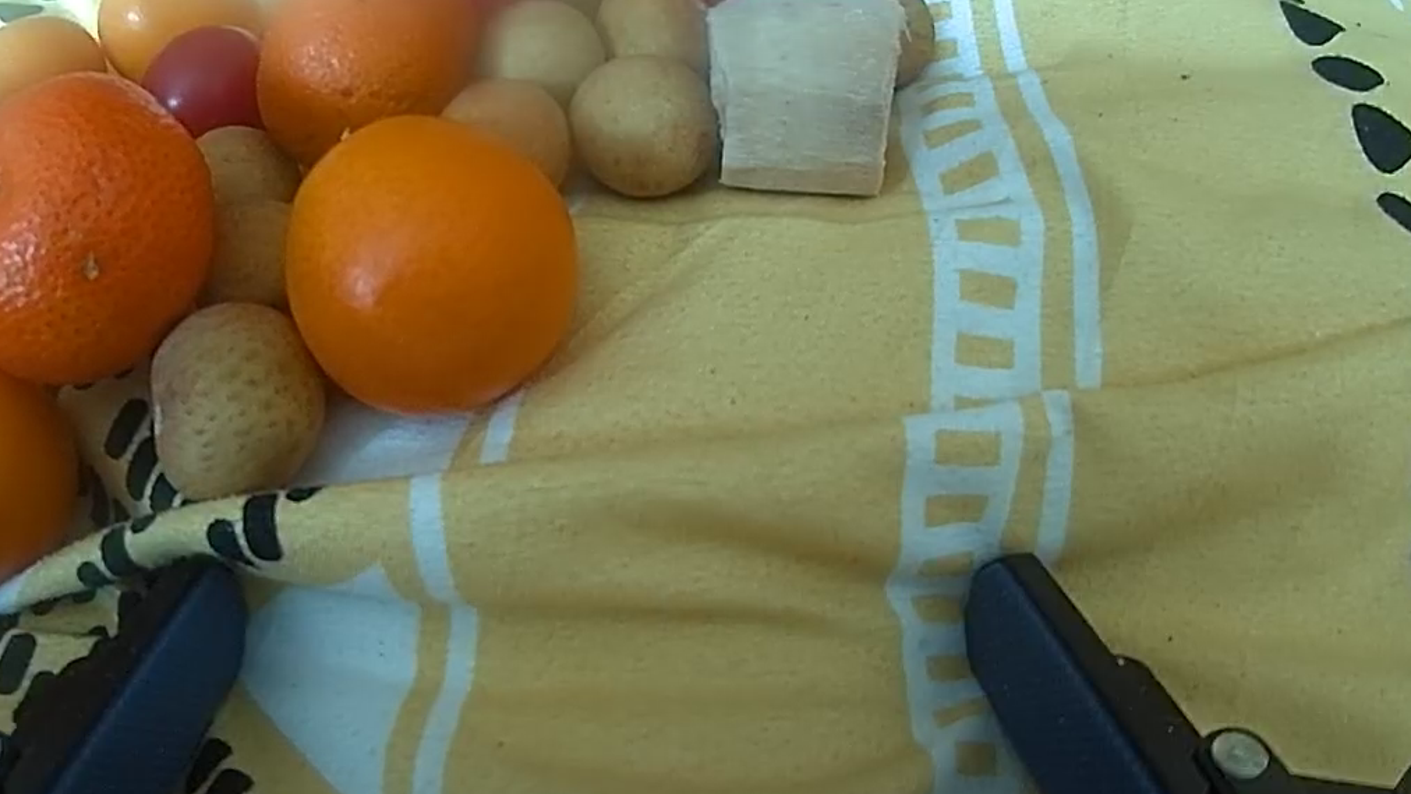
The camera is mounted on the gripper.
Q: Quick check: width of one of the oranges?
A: 1.4 inches.
